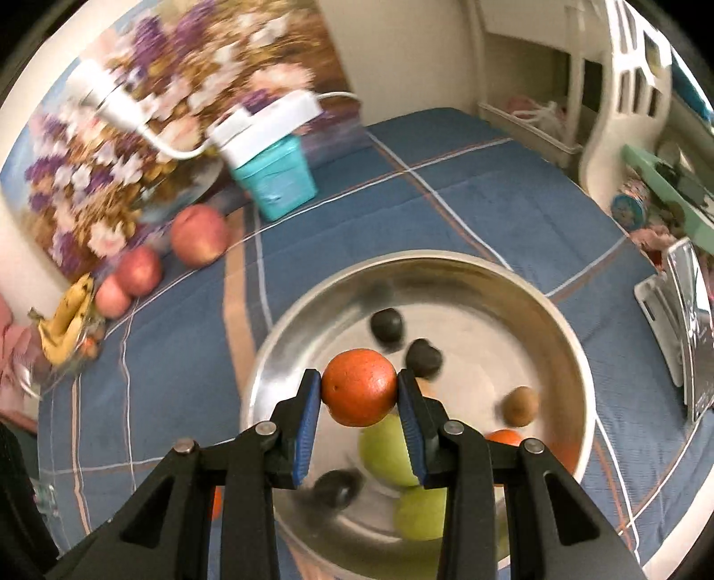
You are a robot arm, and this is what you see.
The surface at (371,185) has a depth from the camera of 30.0 cm.
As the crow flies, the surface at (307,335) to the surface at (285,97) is 26.1 cm.
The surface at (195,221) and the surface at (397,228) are 22.6 cm apart.
